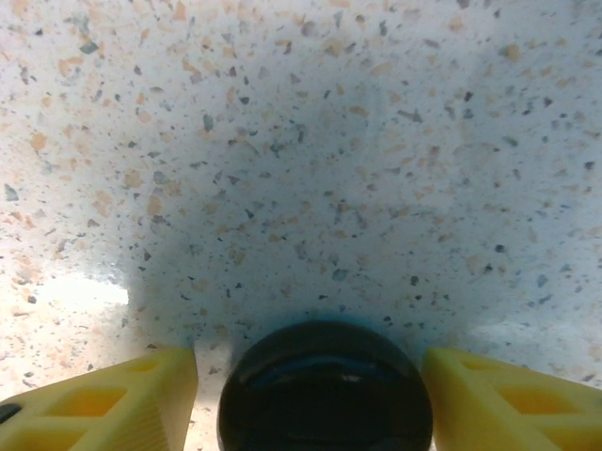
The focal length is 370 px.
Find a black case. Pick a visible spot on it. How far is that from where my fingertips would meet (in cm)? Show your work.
Where the fingertips would meet: pixel (307, 365), depth: about 9.3 cm
Black case: pixel (324, 390), depth: about 7.6 cm
Forward = object depth - fingertip depth = 7.6 - 9.3 = -1.7 cm
Right of the fingertips: about 0.3 cm
Down from the fingertips: about -0.1 cm
Straight-line distance = sqrt(forward^2 + right^2 + down^2) = sqrt((-1.7)^2 + 0.3^2 + (-0.1)^2) = 1.7 cm
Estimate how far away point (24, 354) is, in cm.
9.2
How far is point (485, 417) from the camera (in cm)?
6.2
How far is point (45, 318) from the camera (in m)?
0.089
